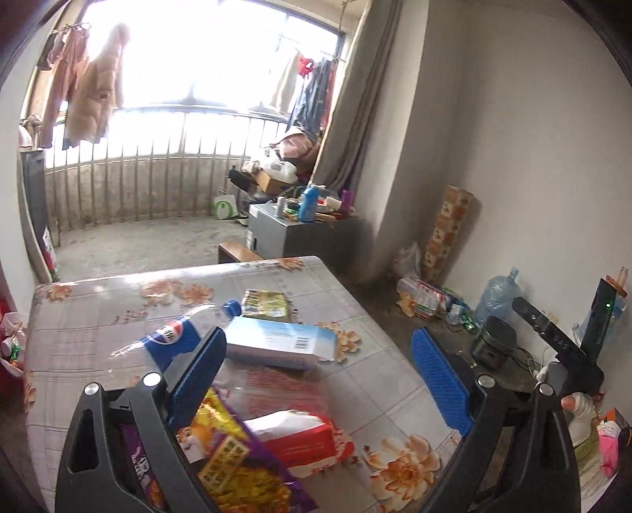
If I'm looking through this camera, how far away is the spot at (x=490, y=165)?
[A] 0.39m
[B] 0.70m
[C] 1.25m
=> C
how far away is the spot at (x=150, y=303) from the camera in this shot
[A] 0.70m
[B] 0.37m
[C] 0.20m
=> B
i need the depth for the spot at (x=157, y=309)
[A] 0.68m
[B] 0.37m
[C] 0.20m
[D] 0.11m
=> B
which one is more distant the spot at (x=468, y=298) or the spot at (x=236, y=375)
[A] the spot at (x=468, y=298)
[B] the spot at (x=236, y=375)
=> A
